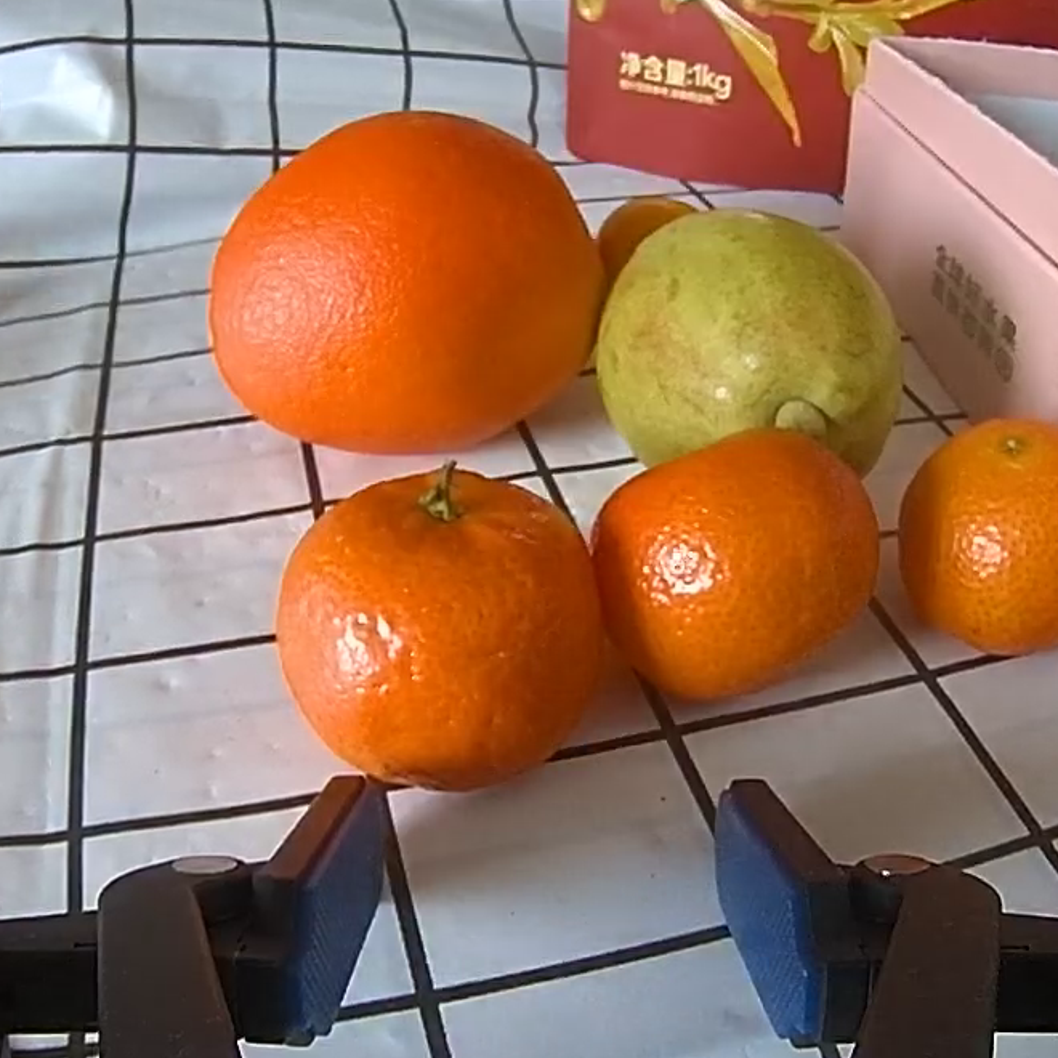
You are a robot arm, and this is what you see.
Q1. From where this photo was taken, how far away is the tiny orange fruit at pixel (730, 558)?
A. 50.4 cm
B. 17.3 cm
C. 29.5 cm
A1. B

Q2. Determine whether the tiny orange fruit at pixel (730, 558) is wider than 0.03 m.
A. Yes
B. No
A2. A

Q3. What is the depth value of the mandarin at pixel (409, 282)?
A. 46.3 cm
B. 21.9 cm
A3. B

